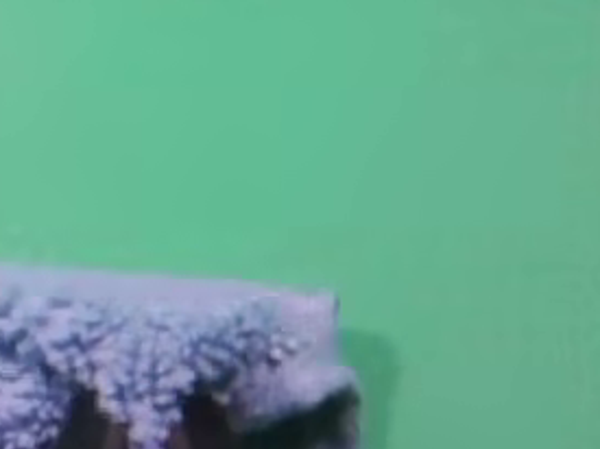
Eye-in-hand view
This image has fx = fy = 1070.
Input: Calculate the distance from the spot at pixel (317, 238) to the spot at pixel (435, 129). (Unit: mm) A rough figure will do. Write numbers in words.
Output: thirty-six millimetres
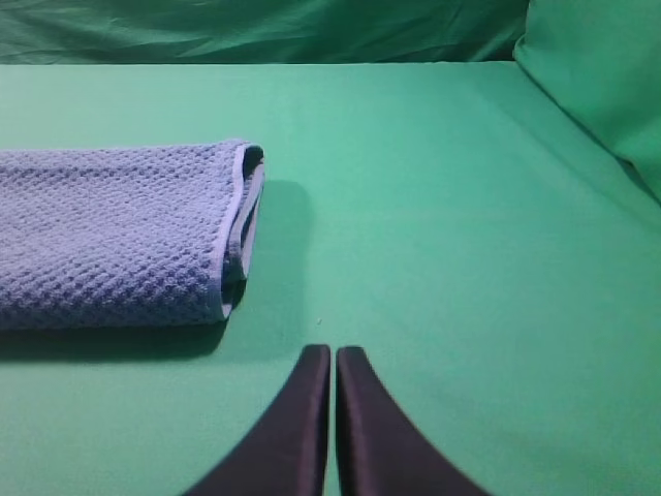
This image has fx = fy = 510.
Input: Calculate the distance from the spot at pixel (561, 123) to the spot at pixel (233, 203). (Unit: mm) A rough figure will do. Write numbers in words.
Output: three hundred forty-eight millimetres
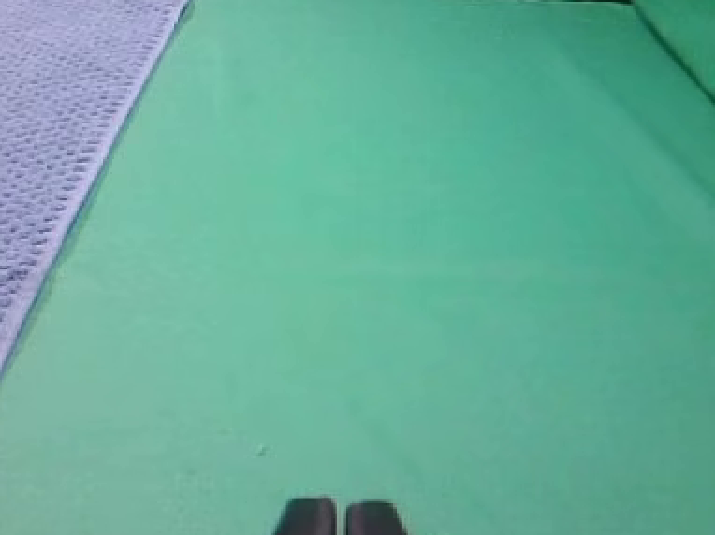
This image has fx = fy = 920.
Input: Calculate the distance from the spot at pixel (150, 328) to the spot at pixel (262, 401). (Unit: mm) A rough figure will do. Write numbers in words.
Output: fifty-nine millimetres
